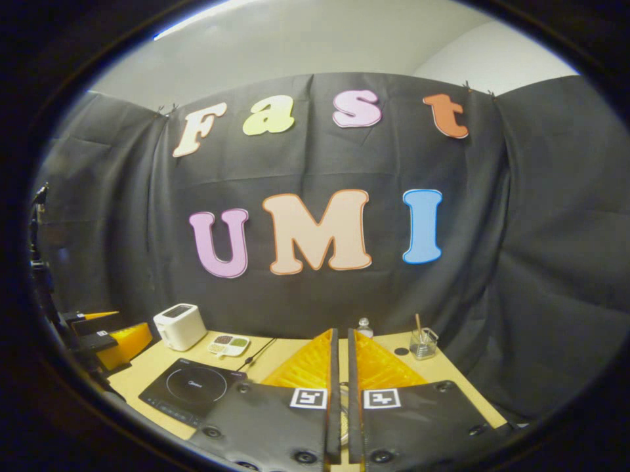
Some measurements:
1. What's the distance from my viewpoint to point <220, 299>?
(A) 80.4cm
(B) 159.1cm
A
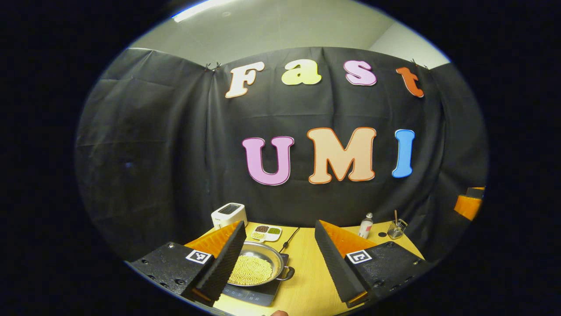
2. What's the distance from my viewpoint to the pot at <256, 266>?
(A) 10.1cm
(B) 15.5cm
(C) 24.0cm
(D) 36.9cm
D
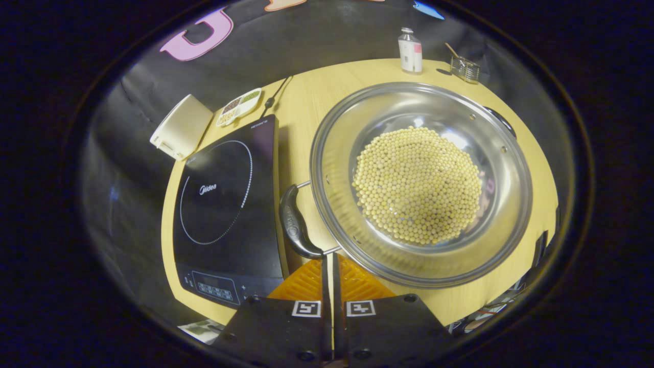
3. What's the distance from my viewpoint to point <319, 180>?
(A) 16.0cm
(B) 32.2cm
A
